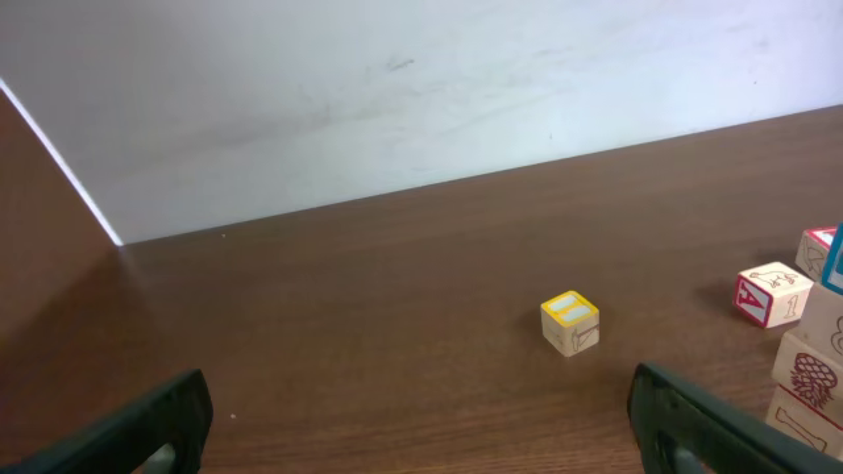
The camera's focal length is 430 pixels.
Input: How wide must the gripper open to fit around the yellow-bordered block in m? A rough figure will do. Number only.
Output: 0.04
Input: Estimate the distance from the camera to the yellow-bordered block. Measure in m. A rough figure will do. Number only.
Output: 0.30
